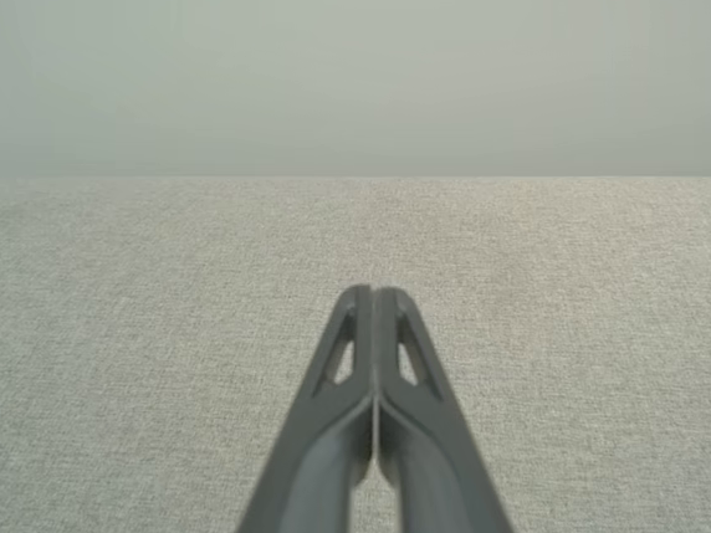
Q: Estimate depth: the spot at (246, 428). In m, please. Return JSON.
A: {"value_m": 0.283}
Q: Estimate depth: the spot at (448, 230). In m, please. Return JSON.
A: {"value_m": 0.417}
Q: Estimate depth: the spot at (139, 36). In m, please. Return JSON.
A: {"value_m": 0.687}
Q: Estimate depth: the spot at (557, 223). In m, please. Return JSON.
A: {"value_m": 0.423}
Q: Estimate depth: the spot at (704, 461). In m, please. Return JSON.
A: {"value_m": 0.259}
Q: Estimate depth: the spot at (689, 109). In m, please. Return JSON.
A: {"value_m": 0.645}
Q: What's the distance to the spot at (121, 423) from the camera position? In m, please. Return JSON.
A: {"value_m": 0.288}
